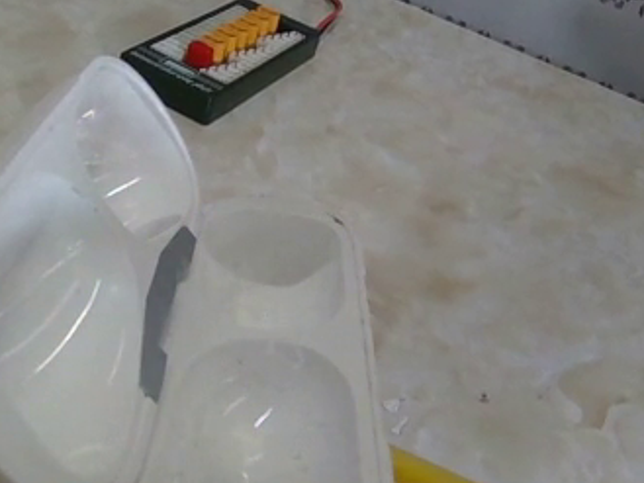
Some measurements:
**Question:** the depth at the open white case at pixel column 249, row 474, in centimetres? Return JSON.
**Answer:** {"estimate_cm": 6.3}

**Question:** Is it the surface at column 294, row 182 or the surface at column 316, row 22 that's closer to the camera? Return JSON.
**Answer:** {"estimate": "surface at column 294, row 182"}

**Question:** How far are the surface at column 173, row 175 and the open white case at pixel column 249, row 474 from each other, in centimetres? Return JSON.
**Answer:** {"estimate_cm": 4.0}

